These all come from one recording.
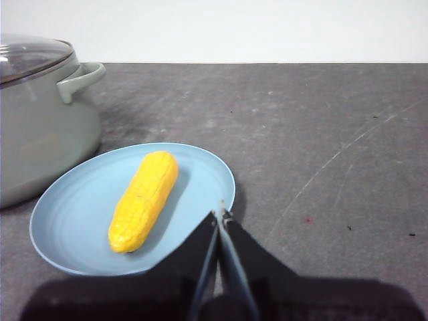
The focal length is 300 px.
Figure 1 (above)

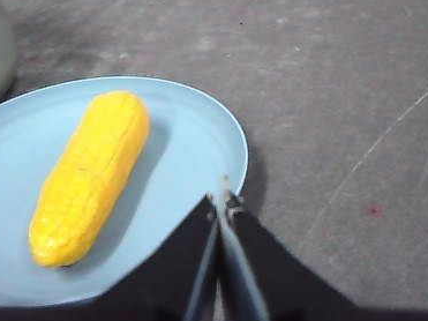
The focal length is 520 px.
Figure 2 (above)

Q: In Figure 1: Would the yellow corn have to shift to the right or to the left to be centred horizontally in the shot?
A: Right
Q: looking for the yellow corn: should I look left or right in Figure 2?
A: Left
